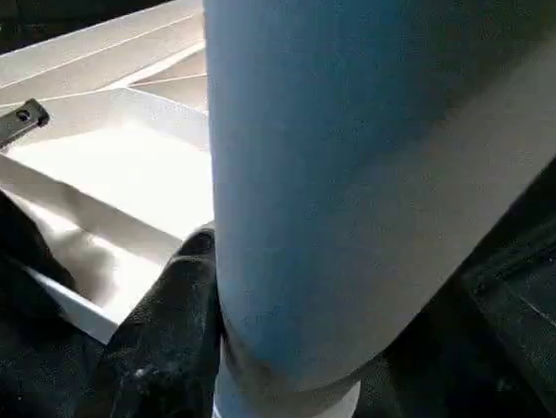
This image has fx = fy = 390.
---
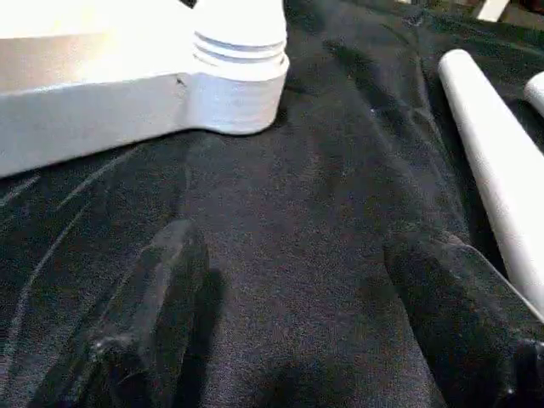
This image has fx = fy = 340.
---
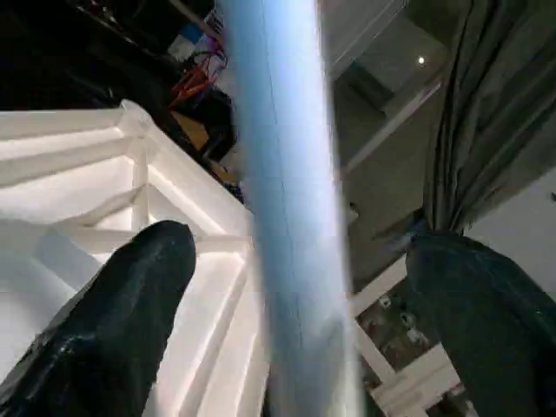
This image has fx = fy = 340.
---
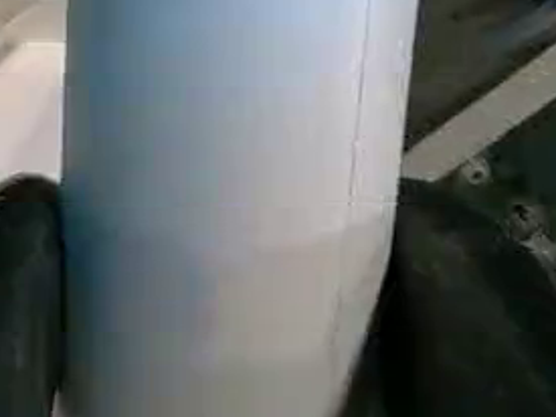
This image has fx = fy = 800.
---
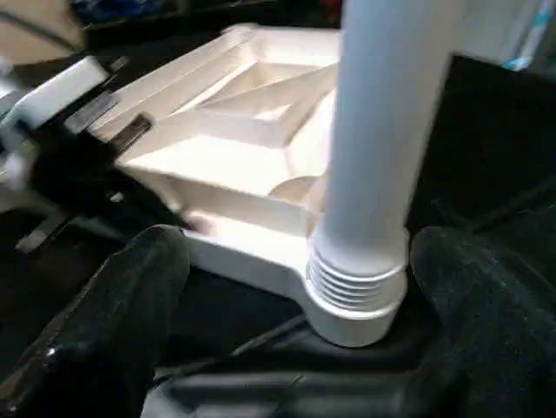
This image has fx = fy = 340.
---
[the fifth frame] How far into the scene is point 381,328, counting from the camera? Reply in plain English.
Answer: Point 381,328 sits 7.9in from the camera.
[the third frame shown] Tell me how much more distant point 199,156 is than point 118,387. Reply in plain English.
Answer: Point 199,156 sits deeper in the scene than point 118,387, by 30.1in.
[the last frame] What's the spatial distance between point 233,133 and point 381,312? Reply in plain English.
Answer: The vector from point 233,133 to point 381,312 has a length of 10.3in.
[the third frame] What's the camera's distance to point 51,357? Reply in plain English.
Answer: The distance between the lens and point 51,357 is 2.1in.
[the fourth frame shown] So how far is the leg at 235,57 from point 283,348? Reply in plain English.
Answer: The straight-line distance between the leg at 235,57 and point 283,348 is 1.3in.
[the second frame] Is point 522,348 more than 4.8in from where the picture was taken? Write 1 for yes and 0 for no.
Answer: 0
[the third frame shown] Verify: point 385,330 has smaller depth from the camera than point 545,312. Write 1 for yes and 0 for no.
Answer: 0
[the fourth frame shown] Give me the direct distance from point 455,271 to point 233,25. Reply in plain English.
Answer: The real-world distance between point 455,271 and point 233,25 is approximately 1.3in.
